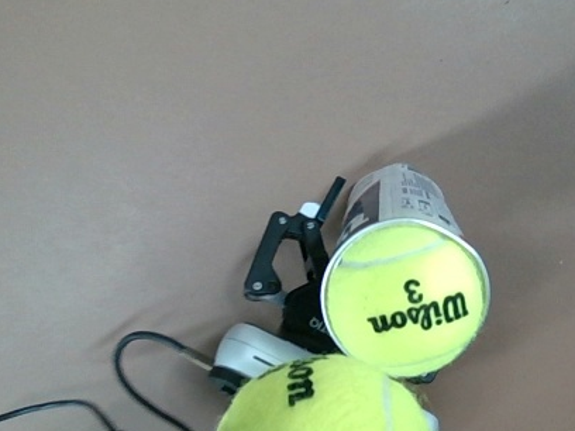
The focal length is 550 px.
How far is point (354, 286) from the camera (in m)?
0.230
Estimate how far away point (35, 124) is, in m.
0.430
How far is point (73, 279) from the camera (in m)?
0.472
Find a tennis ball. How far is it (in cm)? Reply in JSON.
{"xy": [403, 290], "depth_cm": 22.2}
